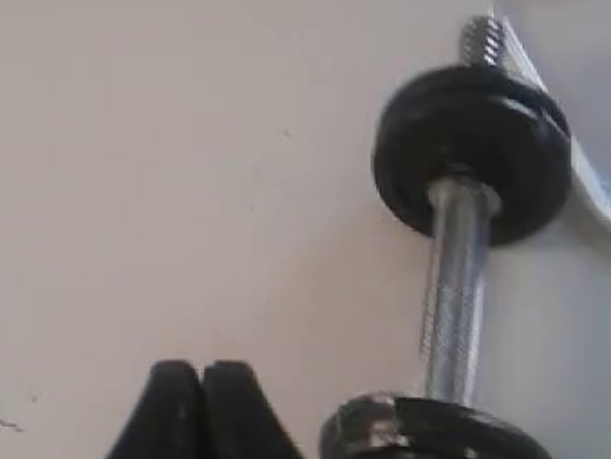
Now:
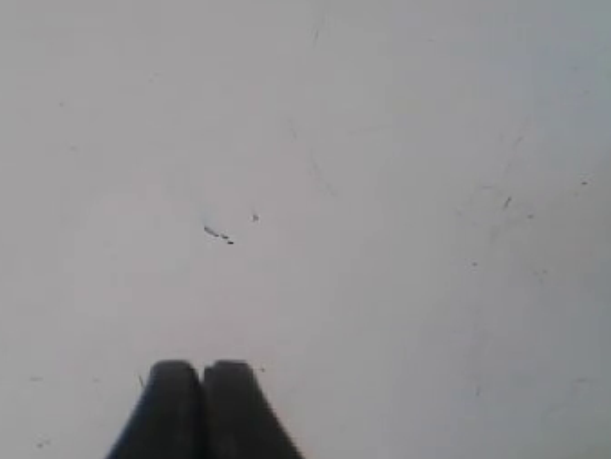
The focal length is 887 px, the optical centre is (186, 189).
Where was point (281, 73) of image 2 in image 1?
[29, 241]
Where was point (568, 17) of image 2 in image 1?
[245, 126]
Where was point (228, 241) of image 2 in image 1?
[16, 428]
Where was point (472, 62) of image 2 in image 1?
[177, 194]
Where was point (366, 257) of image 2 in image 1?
[117, 422]
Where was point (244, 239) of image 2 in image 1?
[26, 429]
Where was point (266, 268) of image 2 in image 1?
[47, 454]
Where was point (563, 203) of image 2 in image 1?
[250, 330]
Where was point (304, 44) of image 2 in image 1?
[44, 202]
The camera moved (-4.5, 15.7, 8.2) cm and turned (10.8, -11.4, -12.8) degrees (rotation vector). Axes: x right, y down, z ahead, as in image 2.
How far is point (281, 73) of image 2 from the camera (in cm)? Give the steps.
Same point in image 1: (29, 241)
Lens distortion: small
Corrected for the turn = (29, 241) rotated by (-10.8, 11.4, 12.8) degrees = (178, 392)
Disparity in y = 392 - 73 = 319 px
Pixels from centre = 392 - 189 = 203 px
Depth = (focal length * move down - pixels from centre * move ahead) / disparity = (887 * 15.7 - 203 * 8.2) / 319 = (13925.9 - 1664.6) / 319 = 12261.3 / 319 = 38.4 cm
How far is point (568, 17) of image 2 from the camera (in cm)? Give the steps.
Same point in image 1: (245, 126)
Lens distortion: small
Corrected for the turn = (245, 126) rotated by (-10.8, 11.4, 12.8) degrees = (421, 329)
Disparity in y = 329 - 17 = 312 px
Pixels from centre = 329 - 189 = 140 px
Depth = (focal length * move down - pixels from centre * move ahead) / disparity = (887 * 15.7 - 140 * 8.2) / 312 = (13925.9 - 1148) / 312 = 12777.9 / 312 = 41.0 cm
